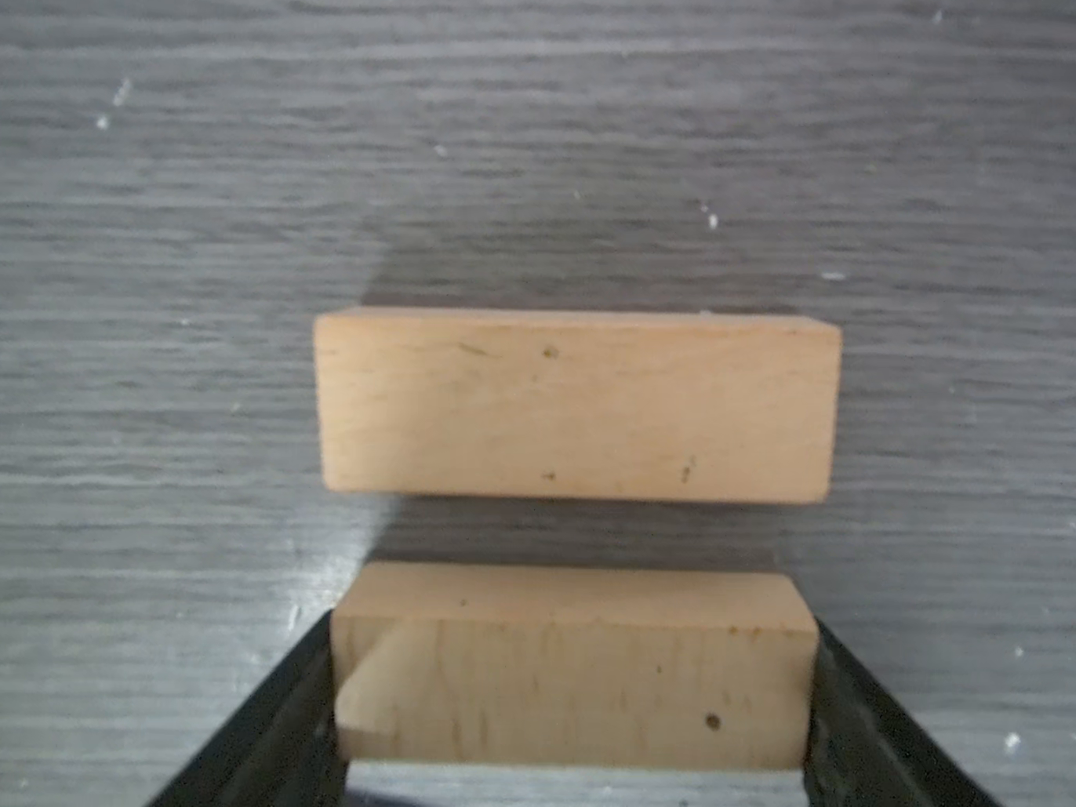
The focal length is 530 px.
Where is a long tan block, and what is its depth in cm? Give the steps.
Position in the image: (508, 403)
Opposite edges: (318, 399), (834, 410)
Apparent size = sqrt((834 - 318)^2 + (410 - 399)^2) = 516 px
Actual size: about 7.3 cm
Distance from the camera = focal length * actual size / apparent size = 530 * 7.3 / 516 = 7.5 cm
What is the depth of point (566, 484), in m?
0.08
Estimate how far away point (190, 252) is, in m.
0.09
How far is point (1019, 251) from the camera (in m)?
0.08
